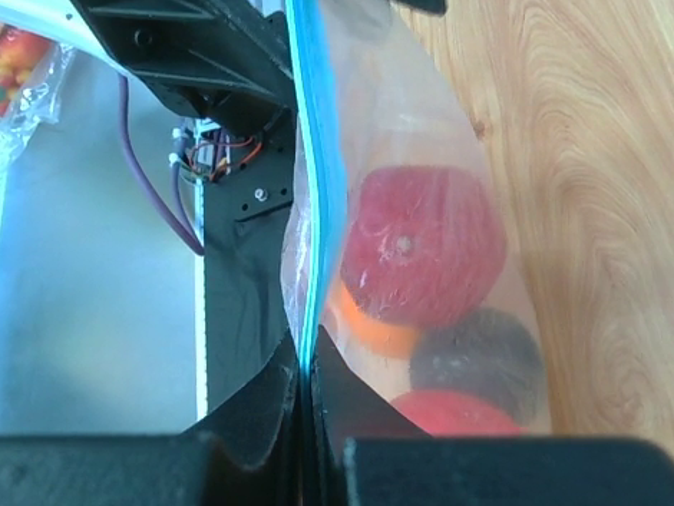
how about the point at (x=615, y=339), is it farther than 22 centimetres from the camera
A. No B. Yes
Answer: B
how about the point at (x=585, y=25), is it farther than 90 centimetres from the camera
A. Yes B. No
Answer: B
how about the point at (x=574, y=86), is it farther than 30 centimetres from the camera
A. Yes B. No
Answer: A
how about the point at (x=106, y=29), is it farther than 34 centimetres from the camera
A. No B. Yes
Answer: A
